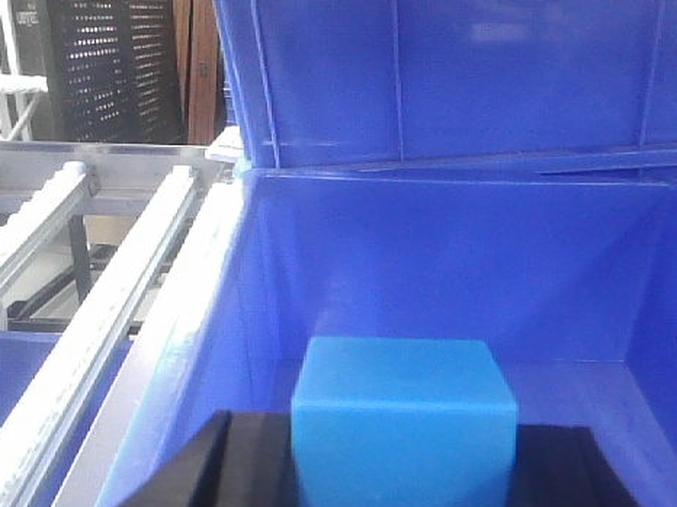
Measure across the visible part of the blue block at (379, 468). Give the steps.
Physical span ≈ 3.3 cm
Endpoints: (297, 467), (511, 470)
Span in the image = √((511 − 297)² + (470 − 467)²) = 214 px
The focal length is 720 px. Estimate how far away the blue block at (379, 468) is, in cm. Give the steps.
Distance = focal length × physical span ÷ span in the image = 720 × 3.3 ÷ 214 = 11.1 cm
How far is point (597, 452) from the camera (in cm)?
10.9
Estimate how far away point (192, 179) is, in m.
0.988
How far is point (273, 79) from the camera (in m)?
0.538
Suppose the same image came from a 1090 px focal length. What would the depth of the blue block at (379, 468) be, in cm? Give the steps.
Distance = focal length × physical span ÷ span in the image = 1090 × 3.3 ÷ 214 = 16.8 cm
